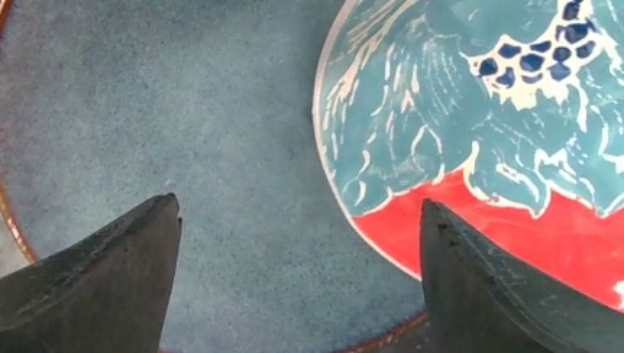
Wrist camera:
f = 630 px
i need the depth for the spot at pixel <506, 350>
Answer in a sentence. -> Looking through the camera, the spot at pixel <506, 350> is about 8.2 cm away.
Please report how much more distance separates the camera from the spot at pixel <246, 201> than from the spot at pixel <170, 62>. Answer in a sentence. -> The range offset of the spot at pixel <246, 201> beyond the spot at pixel <170, 62> is 3.3 cm.
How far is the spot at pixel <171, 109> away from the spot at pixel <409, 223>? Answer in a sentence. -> The Euclidean distance from the spot at pixel <171, 109> to the spot at pixel <409, 223> measures 10.1 cm.
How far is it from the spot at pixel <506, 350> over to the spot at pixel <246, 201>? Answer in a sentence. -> The 3D distance between the spot at pixel <506, 350> and the spot at pixel <246, 201> comes to 17.4 cm.
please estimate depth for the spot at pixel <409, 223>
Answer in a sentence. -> The spot at pixel <409, 223> appears at a camera distance of 24.7 cm.
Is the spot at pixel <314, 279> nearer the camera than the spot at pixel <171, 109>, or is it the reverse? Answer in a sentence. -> When the spot at pixel <314, 279> and the spot at pixel <171, 109> are compared by distance to the camera, the closer is the spot at pixel <171, 109>.
